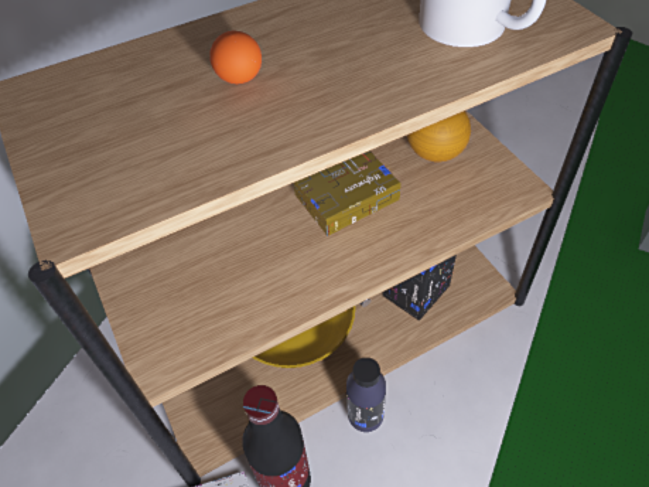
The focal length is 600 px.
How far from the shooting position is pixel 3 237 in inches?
33.61

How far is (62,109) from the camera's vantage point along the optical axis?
469 millimetres

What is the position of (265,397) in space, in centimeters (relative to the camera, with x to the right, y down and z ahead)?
(-5.2, 13.5, 53.2)

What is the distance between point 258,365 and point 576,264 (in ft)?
4.163

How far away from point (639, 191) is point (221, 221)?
168.4 cm

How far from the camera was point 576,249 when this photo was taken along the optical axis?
1774mm

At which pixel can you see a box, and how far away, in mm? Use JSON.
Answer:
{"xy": [347, 191], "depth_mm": 646}

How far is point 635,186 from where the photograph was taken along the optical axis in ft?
6.288

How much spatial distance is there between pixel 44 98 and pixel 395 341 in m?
0.515

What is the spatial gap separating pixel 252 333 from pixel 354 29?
0.297 meters

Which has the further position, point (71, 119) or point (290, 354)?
point (290, 354)

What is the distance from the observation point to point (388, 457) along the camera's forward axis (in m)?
0.722

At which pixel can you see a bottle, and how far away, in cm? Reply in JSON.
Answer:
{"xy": [365, 395], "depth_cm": 66.6}

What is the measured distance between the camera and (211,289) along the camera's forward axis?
61.2 centimetres

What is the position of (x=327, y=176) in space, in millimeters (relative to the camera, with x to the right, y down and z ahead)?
(3, -75, 662)

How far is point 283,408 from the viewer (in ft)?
2.465

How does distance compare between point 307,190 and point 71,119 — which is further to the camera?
point 307,190

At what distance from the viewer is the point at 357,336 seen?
0.808 metres

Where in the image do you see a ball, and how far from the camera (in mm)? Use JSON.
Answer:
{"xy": [235, 57], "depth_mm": 449}
